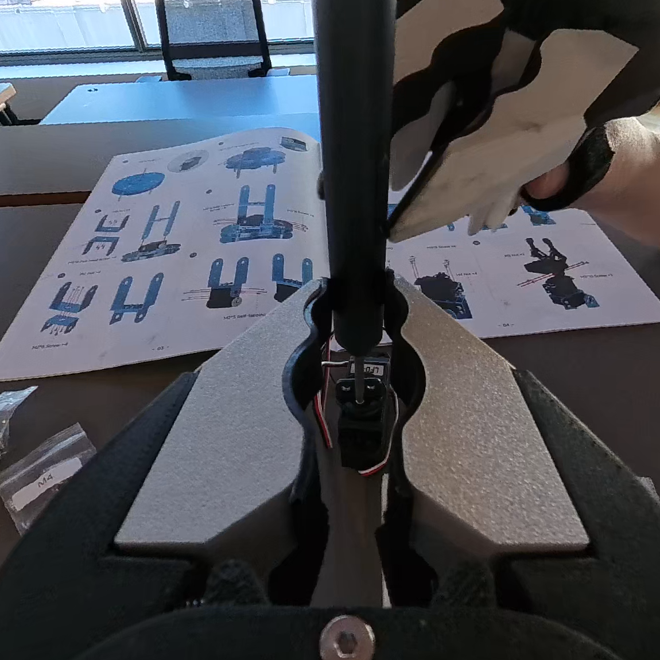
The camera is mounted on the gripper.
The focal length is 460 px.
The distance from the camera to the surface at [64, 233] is 381 mm.
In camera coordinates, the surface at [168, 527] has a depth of 69 mm.
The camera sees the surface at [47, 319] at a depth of 310 mm.
